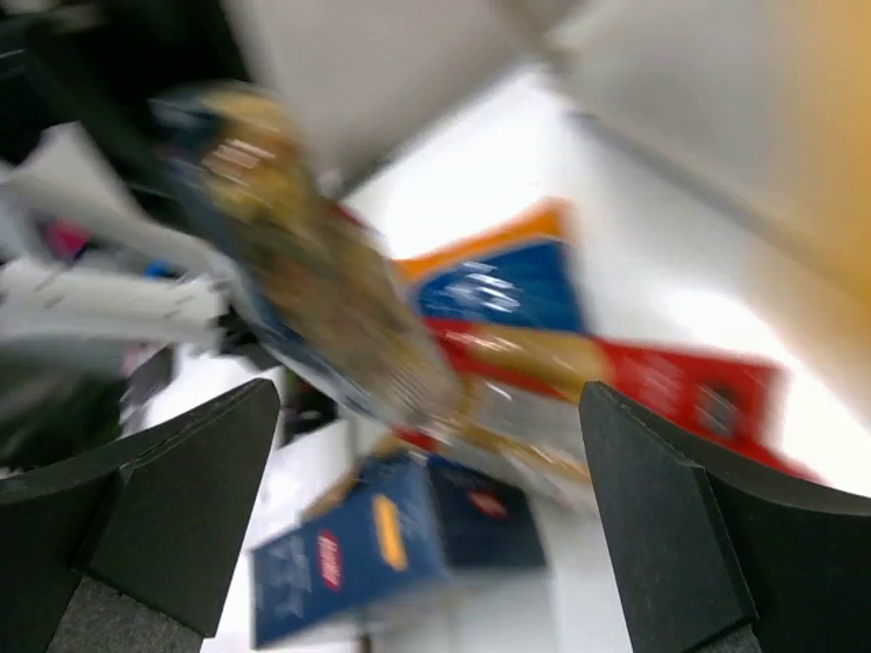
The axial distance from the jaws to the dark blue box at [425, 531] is 0.035 m.
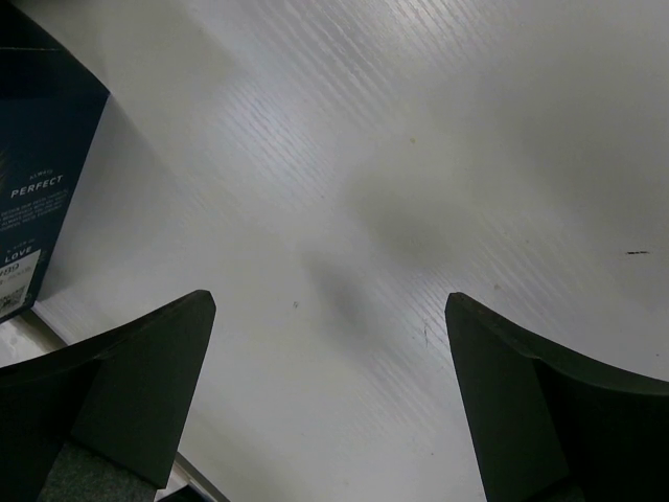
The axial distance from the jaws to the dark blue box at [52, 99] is 0.087 m.
